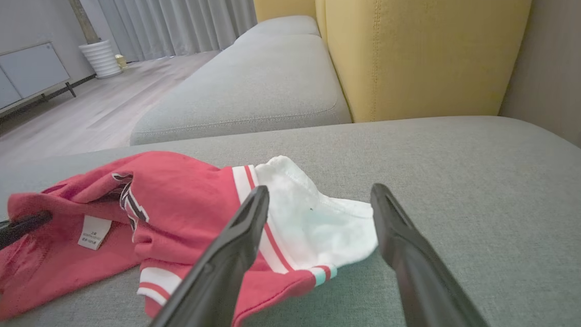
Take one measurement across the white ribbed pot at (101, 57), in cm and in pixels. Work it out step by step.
Actual span ≈ 27.1 cm
Opposite edges: (90, 63), (113, 53)
Apparent span = √((113 − 90)² + (63 − 53)²) = 25 px
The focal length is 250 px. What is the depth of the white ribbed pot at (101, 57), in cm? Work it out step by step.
Distance from the camera = focal length × actual span ÷ apparent span = 250 × 27.1 ÷ 25 = 271.0 cm
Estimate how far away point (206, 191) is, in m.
0.191
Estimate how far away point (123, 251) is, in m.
0.228
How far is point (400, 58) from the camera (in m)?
0.469
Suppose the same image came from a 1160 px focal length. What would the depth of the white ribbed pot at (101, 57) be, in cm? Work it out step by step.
Distance from the camera = focal length × actual span ÷ apparent span = 1160 × 27.1 ÷ 25 = 1257.4 cm
